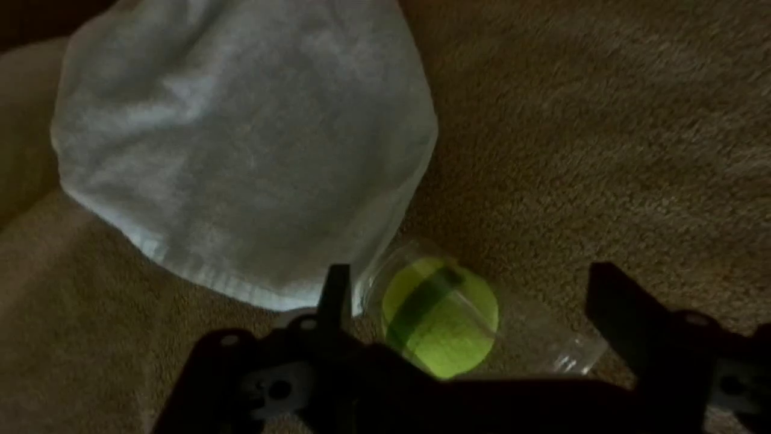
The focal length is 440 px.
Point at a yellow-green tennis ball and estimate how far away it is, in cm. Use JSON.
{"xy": [440, 303], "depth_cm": 22.3}
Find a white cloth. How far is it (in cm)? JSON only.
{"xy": [244, 125], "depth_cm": 33.5}
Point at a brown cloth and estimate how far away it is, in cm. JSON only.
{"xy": [600, 164], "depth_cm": 26.0}
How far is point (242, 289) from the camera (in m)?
0.32
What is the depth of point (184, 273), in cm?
32.8
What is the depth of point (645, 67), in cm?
25.9
